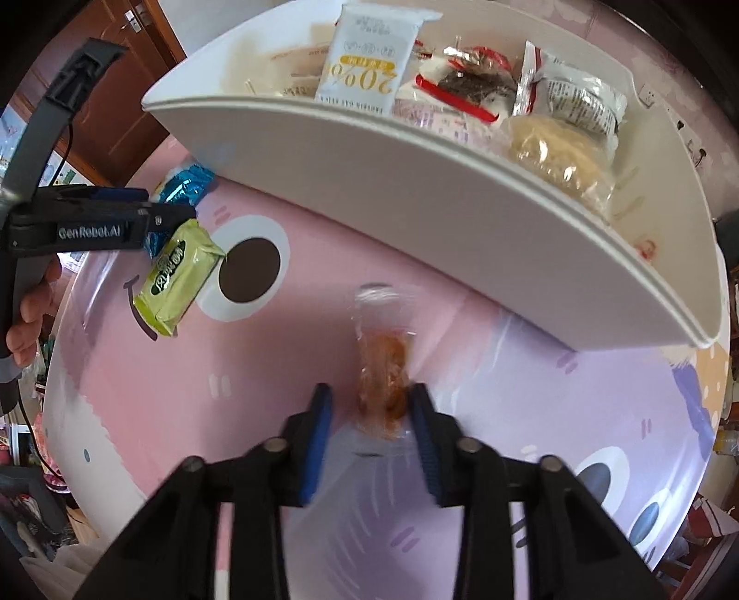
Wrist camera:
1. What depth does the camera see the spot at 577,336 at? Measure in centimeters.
10.5 cm
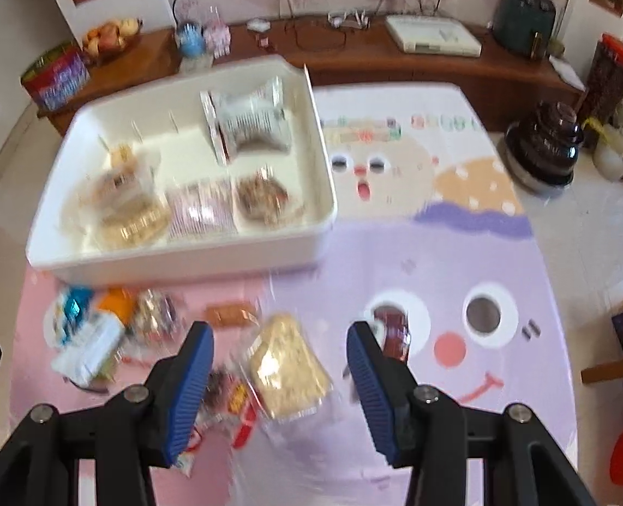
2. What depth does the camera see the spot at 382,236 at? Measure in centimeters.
33.6 cm
